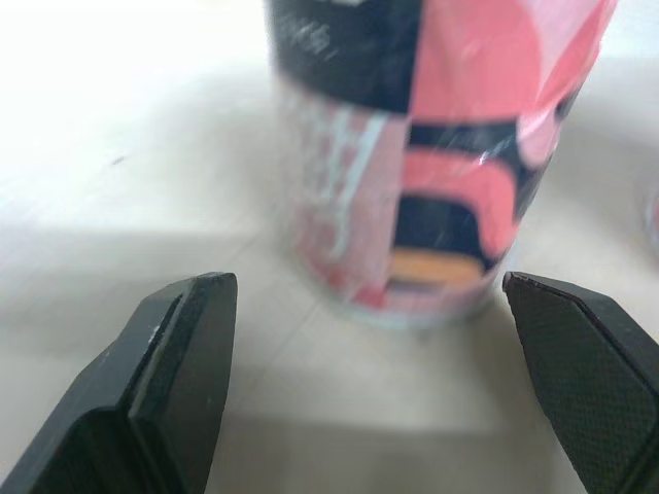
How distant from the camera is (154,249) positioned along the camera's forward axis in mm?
122

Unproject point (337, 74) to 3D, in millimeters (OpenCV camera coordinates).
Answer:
(1, -27, 62)

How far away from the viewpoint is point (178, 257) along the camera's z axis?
11.9cm

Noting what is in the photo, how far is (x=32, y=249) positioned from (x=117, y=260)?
0.030m

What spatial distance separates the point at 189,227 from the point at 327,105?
7.8cm

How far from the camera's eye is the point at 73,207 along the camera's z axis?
13.7cm

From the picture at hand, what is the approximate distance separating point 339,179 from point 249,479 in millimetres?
60

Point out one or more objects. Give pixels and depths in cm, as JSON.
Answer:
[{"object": "pink printed cardboard tube", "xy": [432, 154], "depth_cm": 6.5}]

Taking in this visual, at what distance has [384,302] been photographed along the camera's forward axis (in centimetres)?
9.6

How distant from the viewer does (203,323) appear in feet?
0.235

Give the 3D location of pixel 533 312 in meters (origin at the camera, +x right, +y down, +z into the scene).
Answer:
(0.044, 0.014, 0.086)

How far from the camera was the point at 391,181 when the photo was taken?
0.070m

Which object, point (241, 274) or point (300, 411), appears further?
point (241, 274)

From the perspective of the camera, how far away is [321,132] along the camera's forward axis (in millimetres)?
70

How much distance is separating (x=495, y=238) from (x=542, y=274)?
32mm

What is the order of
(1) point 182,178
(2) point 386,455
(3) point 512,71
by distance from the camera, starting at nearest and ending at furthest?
(3) point 512,71 < (2) point 386,455 < (1) point 182,178

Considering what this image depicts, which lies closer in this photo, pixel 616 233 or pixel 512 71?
pixel 512 71

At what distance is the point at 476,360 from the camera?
0.095 metres
